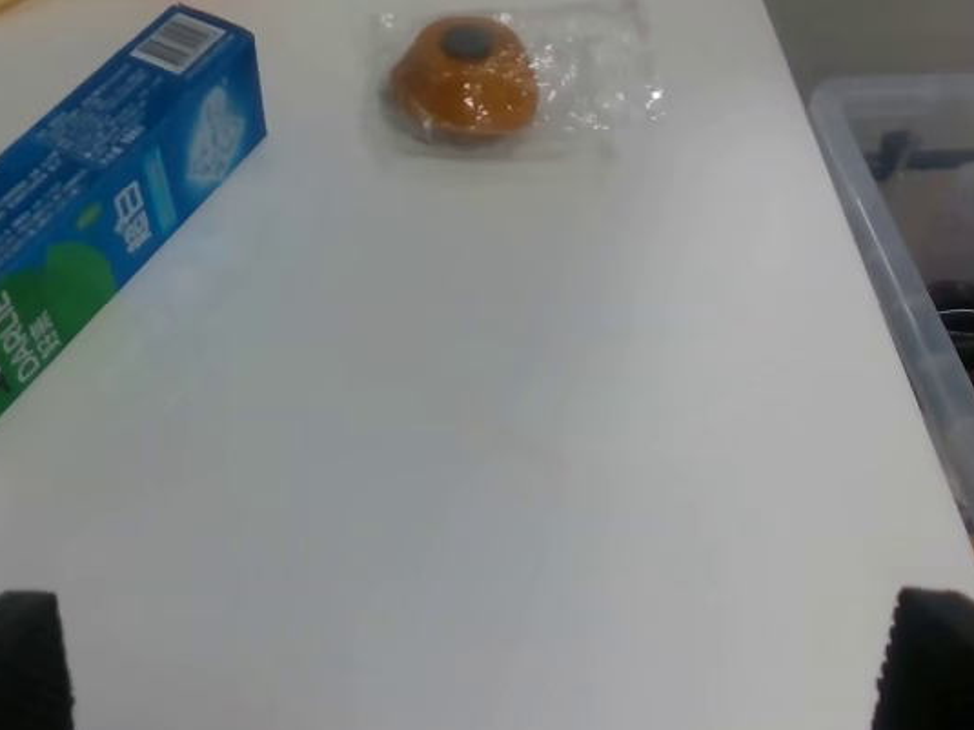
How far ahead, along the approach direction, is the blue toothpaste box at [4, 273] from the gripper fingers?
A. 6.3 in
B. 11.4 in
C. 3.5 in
B. 11.4 in
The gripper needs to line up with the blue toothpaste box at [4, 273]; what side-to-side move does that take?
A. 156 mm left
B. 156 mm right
A. 156 mm left
